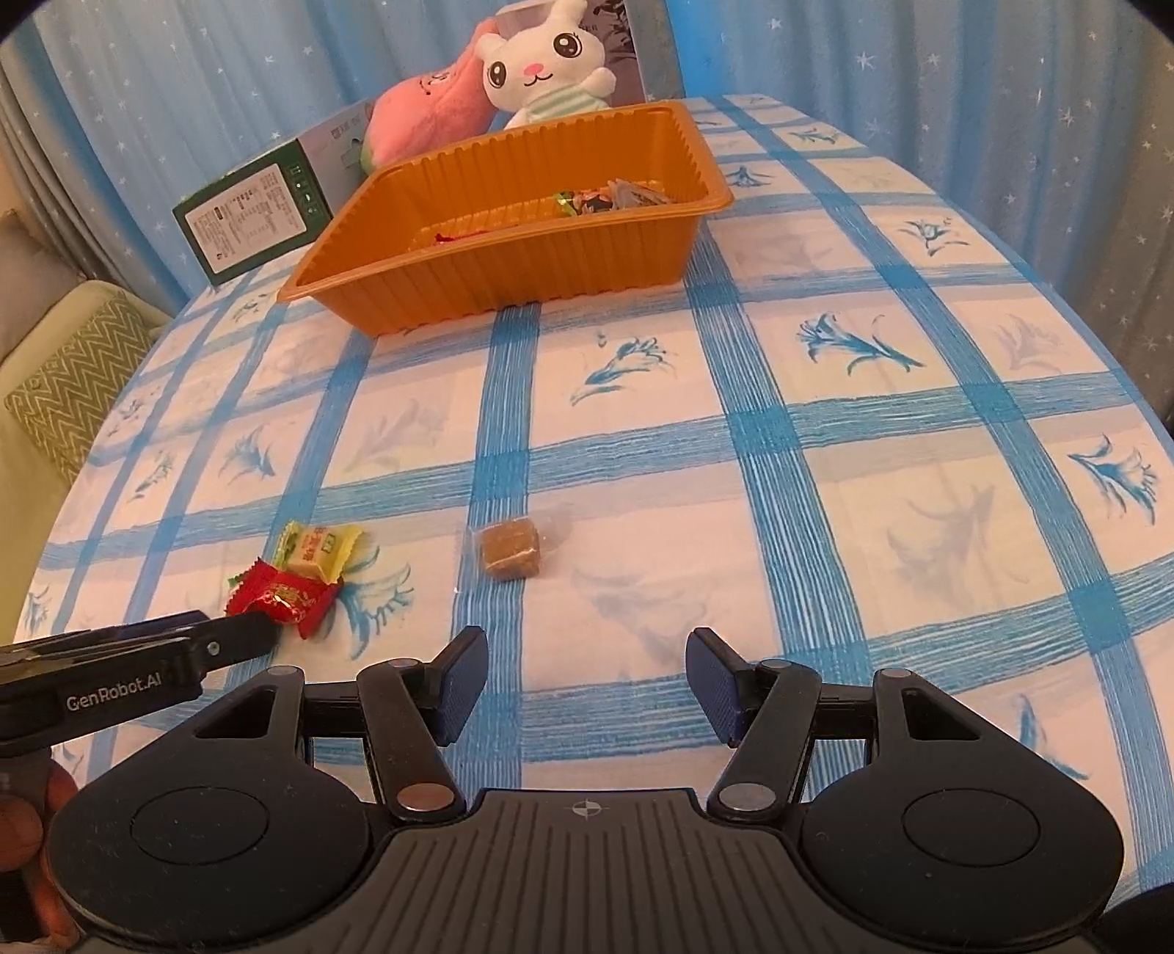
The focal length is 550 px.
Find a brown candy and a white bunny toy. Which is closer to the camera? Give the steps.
Brown candy: pixel (509, 549), depth ≈ 20.7 cm
White bunny toy: pixel (547, 70), depth ≈ 38.9 cm
Compare the depths: 20.7 < 38.9
Closer: brown candy
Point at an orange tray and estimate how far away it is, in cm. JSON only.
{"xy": [513, 265], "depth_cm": 28.8}
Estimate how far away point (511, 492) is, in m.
0.238
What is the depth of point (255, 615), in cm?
19.9
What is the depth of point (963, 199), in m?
0.599
